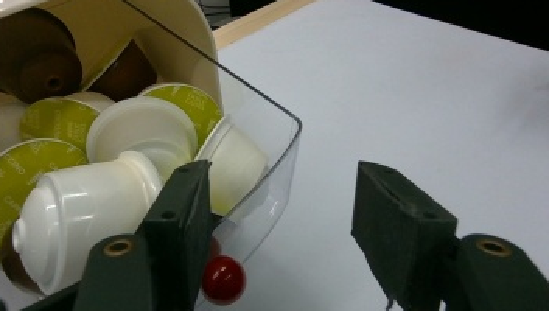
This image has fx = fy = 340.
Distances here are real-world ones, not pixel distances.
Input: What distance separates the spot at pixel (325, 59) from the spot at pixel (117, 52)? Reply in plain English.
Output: The straight-line distance between the spot at pixel (325, 59) and the spot at pixel (117, 52) is 31.9 cm.
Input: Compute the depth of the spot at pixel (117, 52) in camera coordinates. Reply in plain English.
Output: The spot at pixel (117, 52) lies at roughly 18.2 cm from the camera.
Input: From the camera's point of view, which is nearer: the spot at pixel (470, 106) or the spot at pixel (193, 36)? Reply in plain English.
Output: Comparing how far the spot at pixel (470, 106) and the spot at pixel (193, 36) are from the camera, the nearer is the spot at pixel (193, 36).
